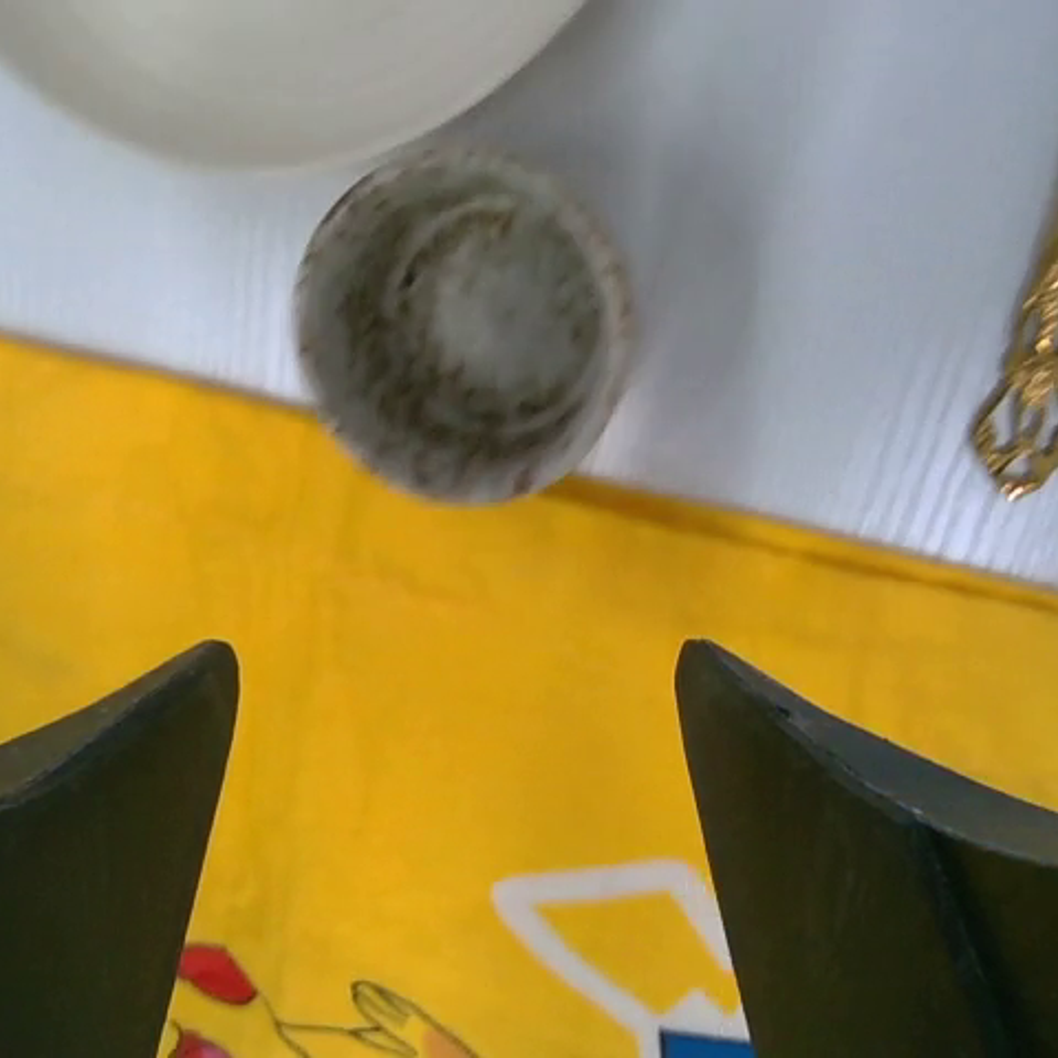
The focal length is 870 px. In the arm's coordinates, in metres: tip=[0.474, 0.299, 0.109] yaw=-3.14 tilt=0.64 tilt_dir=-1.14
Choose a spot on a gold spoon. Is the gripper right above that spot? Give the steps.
Gold spoon: at (1032, 397)
Where the gripper would land: (549, 527)
Gap right in the picture ≈ 0.103 m
Gap up in the picture ≈ 0.040 m
Picture right, in the arm's axes = (cos(yaw), sin(yaw)) = (cos(-3.14), sin(-3.14)) = (-1.000, -0.002)
Picture up, in the arm's axes = (-sin(yaw), cos(yaw)) = (0.002, -1.000)
Move = gap right * picture right + gap up * picture up = 0.103 * (-1.000, -0.002) + 0.040 * (0.002, -1.000) = (-0.103, -0.040) m
New position = tip + move = (0.474, 0.299) + (-0.103, -0.040) = (0.371, 0.259) m
Distance to move = sqrt((-0.103)^2 + (-0.040)^2) = 0.110 m
Lined up (within 0.02 m)? 0.110 >= 0.02, so no
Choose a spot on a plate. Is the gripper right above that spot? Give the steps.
Plate: at (228, 82)
Where the gripper would land: (549, 527)
Gap right in the picture ≈ -0.082 m
Gap up in the picture ≈ 0.106 m
Picture right, in the arm's axes = (cos(yaw), sin(yaw)) = (cos(-3.14), sin(-3.14)) = (-1.000, -0.002)
Picture up, in the arm's axes = (-sin(yaw), cos(yaw)) = (0.002, -1.000)
Move = gap right * picture right + gap up * picture up = -0.082 * (-1.000, -0.002) + 0.106 * (0.002, -1.000) = (0.082, -0.106) m
New position = tip + move = (0.474, 0.299) + (0.082, -0.106) = (0.556, 0.193) m
Distance to move = sqrt(0.082^2 + (-0.106)^2) = 0.134 m
Lined up (within 0.02 m)? 0.134 >= 0.02, so no
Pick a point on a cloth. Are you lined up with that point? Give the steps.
Cloth: at (459, 865)
Where the gripper would land: (549, 527)
Gap right in the picture ≈ -0.025 m
Gap up in the picture ≈ -0.115 m
Picture right, in the arm's axes = (cos(yaw), sin(yaw)) = (cos(-3.14), sin(-3.14)) = (-1.000, -0.002)
Picture up, in the arm's axes = (-sin(yaw), cos(yaw)) = (0.002, -1.000)
Move = gap right * picture right + gap up * picture up = -0.025 * (-1.000, -0.002) + (-0.115) * (0.002, -1.000) = (0.025, 0.115) m
New position = tip + move = (0.474, 0.299) + (0.025, 0.115) = (0.499, 0.414) m
Distance to move = sqrt(0.025^2 + 0.115^2) = 0.118 m
Lined up (within 0.02 m)? 0.118 >= 0.02, so no
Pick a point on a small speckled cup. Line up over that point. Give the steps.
Small speckled cup: at (463, 303)
Where the gripper would land: (549, 527)
Gap right in the picture ≈ -0.023 m
Gap up in the picture ≈ 0.056 m
Picture right, in the arm's axes = (cos(yaw), sin(yaw)) = (cos(-3.14), sin(-3.14)) = (-1.000, -0.002)
Picture up, in the arm's axes = (-sin(yaw), cos(yaw)) = (0.002, -1.000)
Move = gap right * picture right + gap up * picture up = -0.023 * (-1.000, -0.002) + 0.056 * (0.002, -1.000) = (0.023, -0.056) m
New position = tip + move = (0.474, 0.299) + (0.023, -0.056) = (0.497, 0.243) m
Distance to move = sqrt(0.023^2 + (-0.056)^2) = 0.061 m
Lined up already (within 0.02 m)? 0.061 >= 0.02, so no
